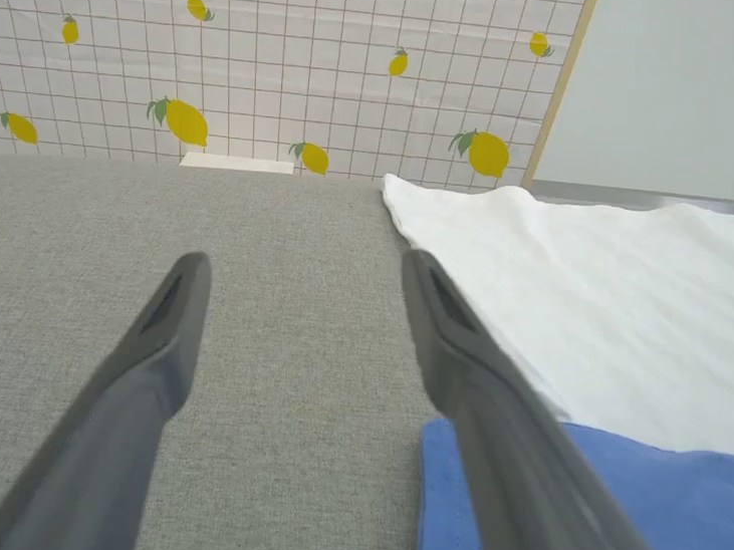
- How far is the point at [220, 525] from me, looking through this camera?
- About 19.7 centimeters from the camera.
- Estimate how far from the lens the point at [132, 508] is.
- About 7.0 centimeters.
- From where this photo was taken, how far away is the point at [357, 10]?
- That's 79.8 centimeters.
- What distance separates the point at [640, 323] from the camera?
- It's roughly 34.1 centimeters from the lens.
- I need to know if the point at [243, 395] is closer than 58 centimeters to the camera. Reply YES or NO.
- YES
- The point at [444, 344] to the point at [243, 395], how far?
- My estimate is 18.1 centimeters.
